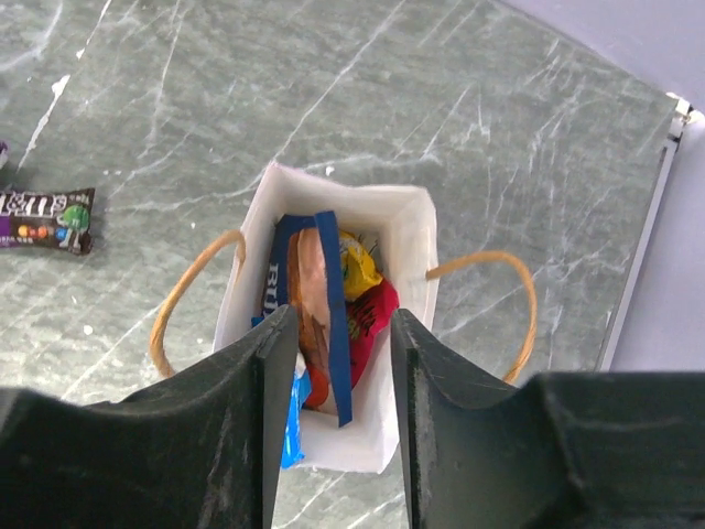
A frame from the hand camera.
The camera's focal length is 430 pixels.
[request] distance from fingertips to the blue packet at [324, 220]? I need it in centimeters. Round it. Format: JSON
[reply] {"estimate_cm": 12}
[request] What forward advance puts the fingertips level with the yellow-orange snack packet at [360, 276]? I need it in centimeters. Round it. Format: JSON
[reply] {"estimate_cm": 12}
